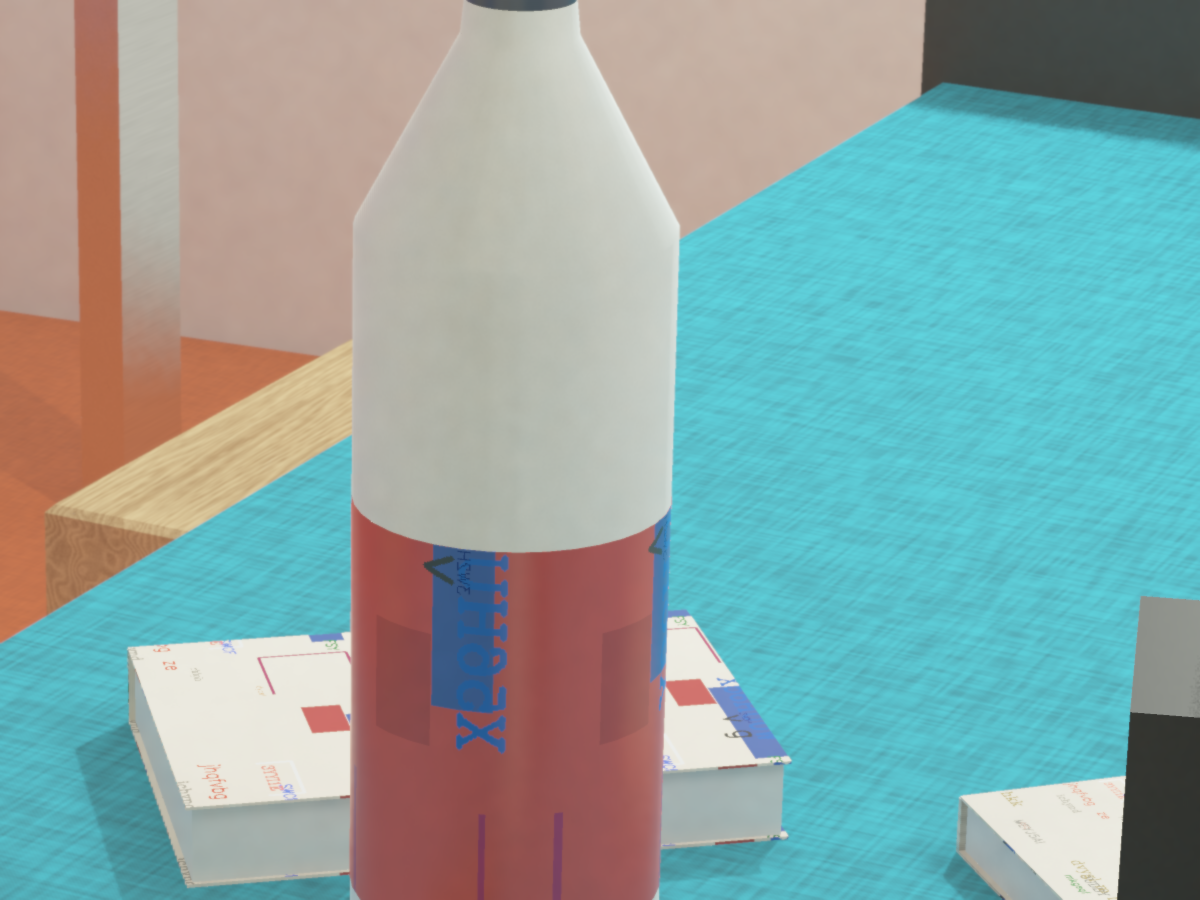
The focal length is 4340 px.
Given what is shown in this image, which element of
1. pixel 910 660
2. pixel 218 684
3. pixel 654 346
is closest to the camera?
pixel 654 346

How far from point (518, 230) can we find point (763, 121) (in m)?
2.564

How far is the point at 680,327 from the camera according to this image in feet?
6.036

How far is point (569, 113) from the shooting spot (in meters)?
1.137

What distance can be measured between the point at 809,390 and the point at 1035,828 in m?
0.468

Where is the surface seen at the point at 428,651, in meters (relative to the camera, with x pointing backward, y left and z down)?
(-1.169, 0.046, 0.054)

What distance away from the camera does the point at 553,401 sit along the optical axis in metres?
1.141

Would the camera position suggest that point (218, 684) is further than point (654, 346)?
Yes

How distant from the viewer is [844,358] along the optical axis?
5.924ft

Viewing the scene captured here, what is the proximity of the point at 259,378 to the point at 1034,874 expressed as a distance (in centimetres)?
258.3

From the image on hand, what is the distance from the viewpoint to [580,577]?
1160mm

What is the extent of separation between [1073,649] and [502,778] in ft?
1.264

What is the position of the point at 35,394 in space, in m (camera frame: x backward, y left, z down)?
(-3.783, 0.492, -0.048)

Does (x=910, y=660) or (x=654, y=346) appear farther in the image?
(x=910, y=660)

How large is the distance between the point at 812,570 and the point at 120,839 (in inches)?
13.06

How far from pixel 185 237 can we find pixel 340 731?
2.583m

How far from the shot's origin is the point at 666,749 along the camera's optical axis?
4.439 ft

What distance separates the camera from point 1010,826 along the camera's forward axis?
1.323m

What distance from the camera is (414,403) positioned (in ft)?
3.767

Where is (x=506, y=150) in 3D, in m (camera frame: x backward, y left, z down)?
(-1.132, 0.024, -0.078)

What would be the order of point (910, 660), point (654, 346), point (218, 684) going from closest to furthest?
point (654, 346) → point (218, 684) → point (910, 660)

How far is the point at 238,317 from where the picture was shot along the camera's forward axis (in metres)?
3.918
